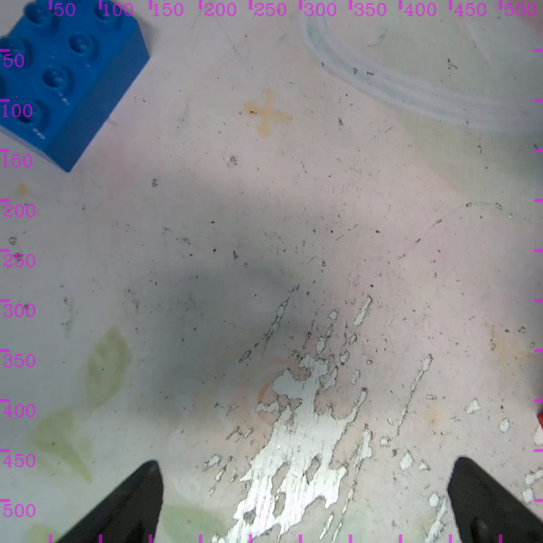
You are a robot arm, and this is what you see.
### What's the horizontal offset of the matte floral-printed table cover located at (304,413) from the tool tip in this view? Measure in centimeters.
Left by 0.1 cm

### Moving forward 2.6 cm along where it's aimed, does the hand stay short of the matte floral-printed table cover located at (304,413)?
Yes

